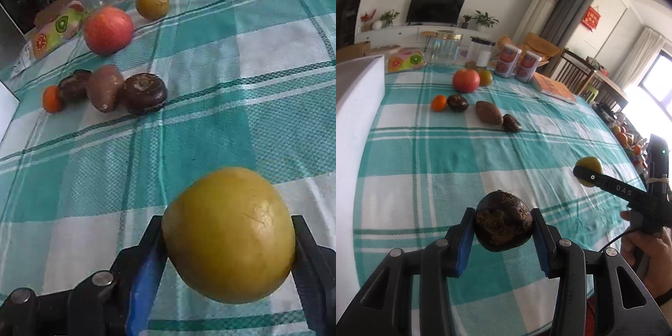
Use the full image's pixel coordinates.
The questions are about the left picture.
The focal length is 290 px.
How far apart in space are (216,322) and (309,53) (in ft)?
0.697

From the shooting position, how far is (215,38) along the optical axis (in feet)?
0.904

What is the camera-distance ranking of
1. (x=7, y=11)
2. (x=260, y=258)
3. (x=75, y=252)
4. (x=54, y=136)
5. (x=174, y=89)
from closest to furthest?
(x=260, y=258)
(x=75, y=252)
(x=174, y=89)
(x=54, y=136)
(x=7, y=11)

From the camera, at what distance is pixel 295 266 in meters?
0.089

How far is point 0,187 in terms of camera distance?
1.058ft

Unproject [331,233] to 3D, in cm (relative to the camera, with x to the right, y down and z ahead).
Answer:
(8.5, 3.7, 13.3)

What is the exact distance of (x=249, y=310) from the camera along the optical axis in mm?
133

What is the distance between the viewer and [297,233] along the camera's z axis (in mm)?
92

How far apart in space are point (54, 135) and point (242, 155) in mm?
224

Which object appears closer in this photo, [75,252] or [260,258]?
[260,258]

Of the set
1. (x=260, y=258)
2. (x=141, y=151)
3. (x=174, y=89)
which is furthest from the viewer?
(x=174, y=89)

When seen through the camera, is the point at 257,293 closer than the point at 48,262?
Yes

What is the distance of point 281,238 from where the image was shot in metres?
0.083

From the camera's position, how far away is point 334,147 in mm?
156

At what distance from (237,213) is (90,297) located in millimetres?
50

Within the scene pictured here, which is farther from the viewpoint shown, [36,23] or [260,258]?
[36,23]

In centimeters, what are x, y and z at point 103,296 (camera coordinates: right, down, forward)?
(-1.9, 3.6, 7.4)

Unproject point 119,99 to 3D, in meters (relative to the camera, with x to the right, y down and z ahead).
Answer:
(-0.044, -0.059, 0.249)

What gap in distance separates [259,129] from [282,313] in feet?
0.397

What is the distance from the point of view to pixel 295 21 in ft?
0.774

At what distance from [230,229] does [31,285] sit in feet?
0.686

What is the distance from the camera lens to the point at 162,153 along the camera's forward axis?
21.9cm

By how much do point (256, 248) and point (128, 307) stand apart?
41 millimetres
